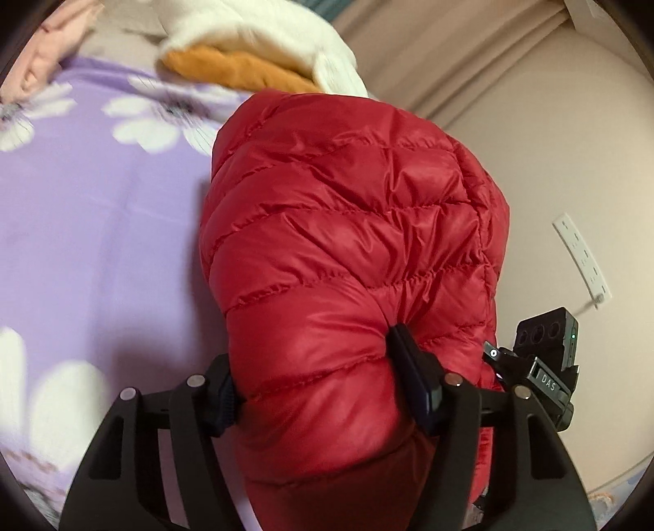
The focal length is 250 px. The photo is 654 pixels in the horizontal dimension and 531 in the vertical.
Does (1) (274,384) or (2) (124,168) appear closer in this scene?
(1) (274,384)

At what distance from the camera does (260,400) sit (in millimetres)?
75

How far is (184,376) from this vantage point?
0.151 m

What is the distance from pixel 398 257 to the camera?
105 mm

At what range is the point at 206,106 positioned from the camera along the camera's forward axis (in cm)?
30.3

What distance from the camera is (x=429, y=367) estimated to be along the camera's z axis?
81mm

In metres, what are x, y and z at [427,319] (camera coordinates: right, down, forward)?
(0.048, 0.025, 0.112)

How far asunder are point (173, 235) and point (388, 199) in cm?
20.1

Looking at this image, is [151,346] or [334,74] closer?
[151,346]

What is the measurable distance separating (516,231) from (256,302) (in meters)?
1.187

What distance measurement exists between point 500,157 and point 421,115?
0.512 m

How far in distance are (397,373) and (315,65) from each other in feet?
1.675

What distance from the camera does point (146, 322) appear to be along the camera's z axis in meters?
0.151

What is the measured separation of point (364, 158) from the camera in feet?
0.351

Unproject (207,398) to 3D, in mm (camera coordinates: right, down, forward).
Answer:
(-42, 45, 70)

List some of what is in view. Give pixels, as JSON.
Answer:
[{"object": "white garment", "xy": [254, 24]}]

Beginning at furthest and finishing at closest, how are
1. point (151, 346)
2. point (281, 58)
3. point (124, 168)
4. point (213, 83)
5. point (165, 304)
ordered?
1. point (281, 58)
2. point (213, 83)
3. point (124, 168)
4. point (165, 304)
5. point (151, 346)

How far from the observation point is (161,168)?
232 mm
